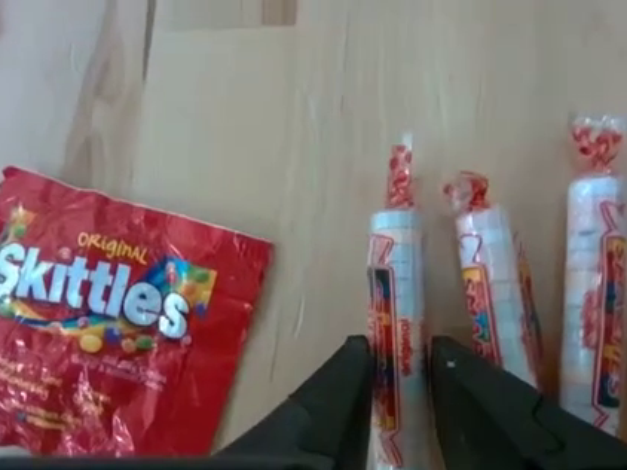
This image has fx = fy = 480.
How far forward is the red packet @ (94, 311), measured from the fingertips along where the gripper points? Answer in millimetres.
16 millimetres.
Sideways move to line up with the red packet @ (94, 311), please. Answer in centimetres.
Left 7.8 centimetres.
